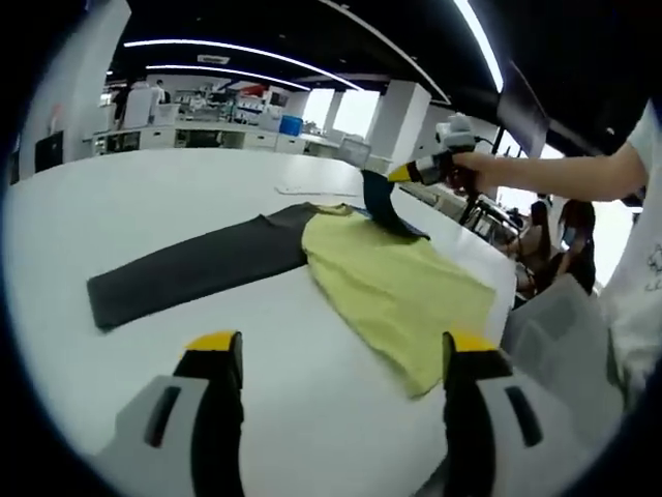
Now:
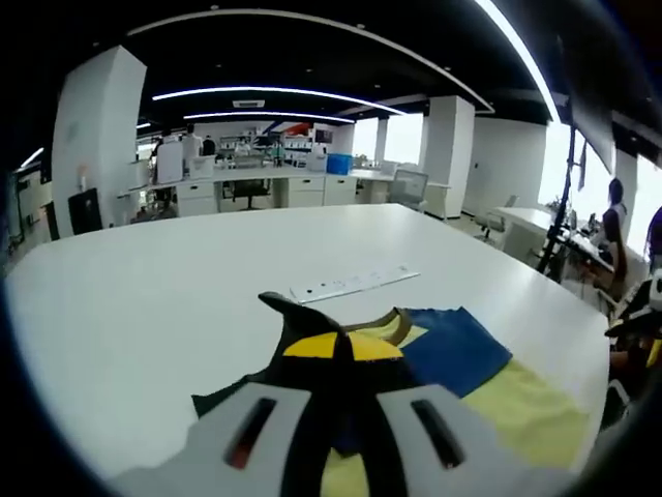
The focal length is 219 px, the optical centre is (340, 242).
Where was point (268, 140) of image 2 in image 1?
[223, 97]
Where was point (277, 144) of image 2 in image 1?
[231, 102]
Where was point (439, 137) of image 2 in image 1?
[390, 116]
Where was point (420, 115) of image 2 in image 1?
[376, 93]
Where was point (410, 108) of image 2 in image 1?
[368, 85]
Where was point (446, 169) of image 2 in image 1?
[391, 145]
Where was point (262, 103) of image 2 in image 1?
[226, 60]
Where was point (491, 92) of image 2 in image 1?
[451, 86]
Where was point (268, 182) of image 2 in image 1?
[222, 136]
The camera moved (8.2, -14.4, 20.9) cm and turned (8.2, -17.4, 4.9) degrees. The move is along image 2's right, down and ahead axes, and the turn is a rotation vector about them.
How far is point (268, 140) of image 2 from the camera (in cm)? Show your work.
Match in image 1: (223, 97)
Lens distortion: too large to triangulate
Depth: about 526.0 cm
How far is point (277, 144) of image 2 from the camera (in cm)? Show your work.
Match in image 1: (231, 102)
Lens distortion: too large to triangulate
Depth: about 531.7 cm
